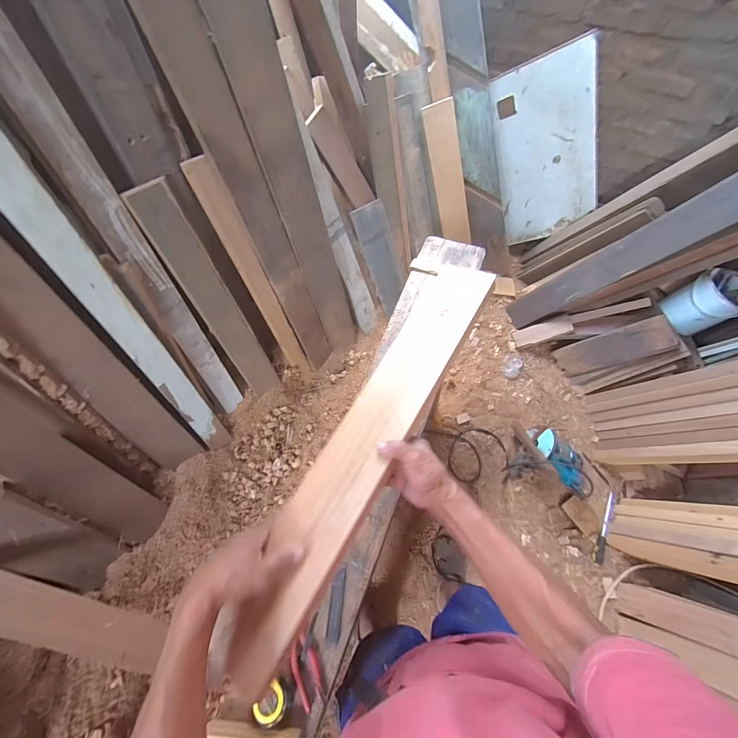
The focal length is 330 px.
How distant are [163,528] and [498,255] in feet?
5.234

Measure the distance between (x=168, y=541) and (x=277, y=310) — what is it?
2.476 ft

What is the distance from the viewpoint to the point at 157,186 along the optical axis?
73.5cm

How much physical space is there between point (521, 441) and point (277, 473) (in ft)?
2.941

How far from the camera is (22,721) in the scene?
734 millimetres

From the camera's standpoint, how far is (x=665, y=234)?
1.003 m

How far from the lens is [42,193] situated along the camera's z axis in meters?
0.591

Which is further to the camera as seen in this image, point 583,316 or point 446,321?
point 583,316

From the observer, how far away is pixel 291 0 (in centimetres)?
107.2

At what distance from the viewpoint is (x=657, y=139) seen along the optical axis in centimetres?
116.4

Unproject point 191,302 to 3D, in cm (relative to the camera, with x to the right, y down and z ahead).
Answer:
(-47.9, -17.9, 90.2)

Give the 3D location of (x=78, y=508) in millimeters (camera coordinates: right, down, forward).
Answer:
(-679, 326, 779)

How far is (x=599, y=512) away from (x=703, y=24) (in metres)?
1.525

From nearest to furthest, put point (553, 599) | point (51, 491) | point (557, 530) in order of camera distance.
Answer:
point (553, 599) < point (51, 491) < point (557, 530)

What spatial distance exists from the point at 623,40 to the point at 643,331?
2.945 feet

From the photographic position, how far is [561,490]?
1.258 meters

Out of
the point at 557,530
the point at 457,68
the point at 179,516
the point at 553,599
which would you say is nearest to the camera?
the point at 553,599

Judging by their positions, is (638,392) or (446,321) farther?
(638,392)

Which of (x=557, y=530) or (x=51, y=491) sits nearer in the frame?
(x=51, y=491)

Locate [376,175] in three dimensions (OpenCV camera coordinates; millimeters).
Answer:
(26, -683, 1178)

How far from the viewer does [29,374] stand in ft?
2.201

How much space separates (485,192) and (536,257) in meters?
0.422

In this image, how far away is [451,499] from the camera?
18.17 inches
